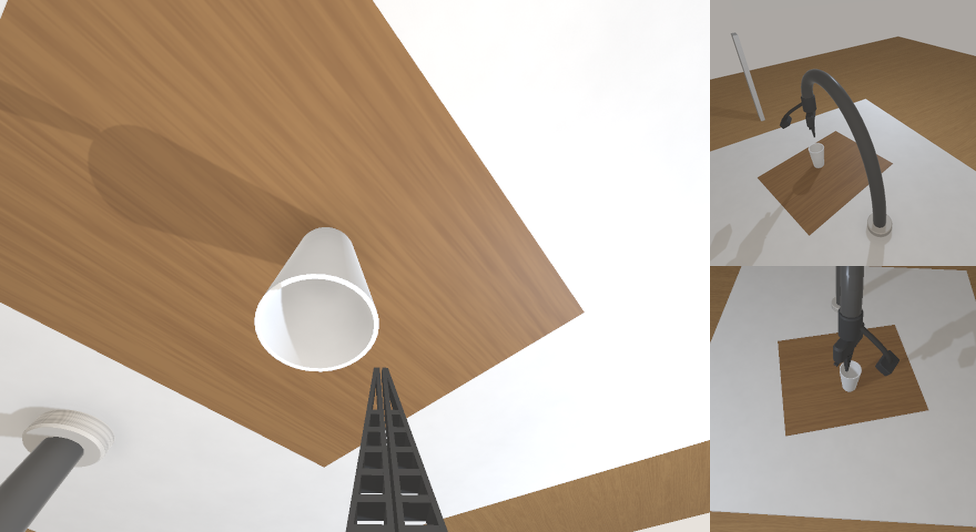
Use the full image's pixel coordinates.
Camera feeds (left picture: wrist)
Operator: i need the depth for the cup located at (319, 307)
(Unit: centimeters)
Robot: 23 cm.
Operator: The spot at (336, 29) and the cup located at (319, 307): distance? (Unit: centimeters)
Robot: 20 cm.
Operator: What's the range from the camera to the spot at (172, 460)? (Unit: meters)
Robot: 0.40 m.
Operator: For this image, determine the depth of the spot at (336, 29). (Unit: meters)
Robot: 0.18 m.
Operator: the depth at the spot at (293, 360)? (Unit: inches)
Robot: 7 in.
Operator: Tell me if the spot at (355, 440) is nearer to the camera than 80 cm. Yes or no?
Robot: Yes.
